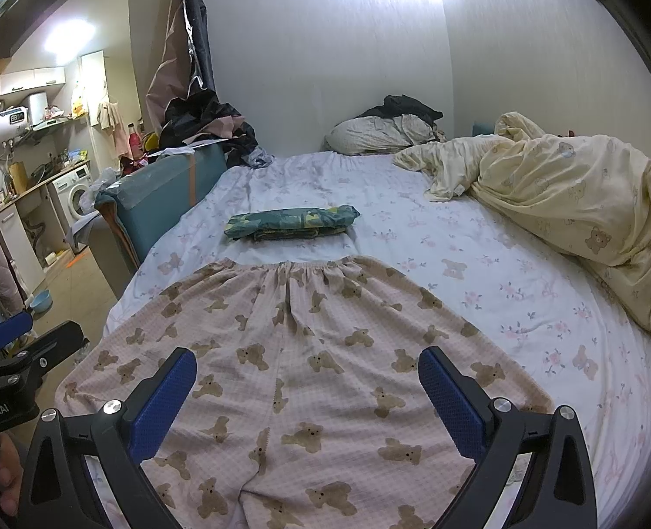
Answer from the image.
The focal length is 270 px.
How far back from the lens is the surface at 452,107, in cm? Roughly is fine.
145
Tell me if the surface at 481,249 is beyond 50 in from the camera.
No
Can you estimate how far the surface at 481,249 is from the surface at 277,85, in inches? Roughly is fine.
58
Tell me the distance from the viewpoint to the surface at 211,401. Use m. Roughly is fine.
0.28
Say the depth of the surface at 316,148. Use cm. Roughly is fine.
158
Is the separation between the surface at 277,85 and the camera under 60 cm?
No
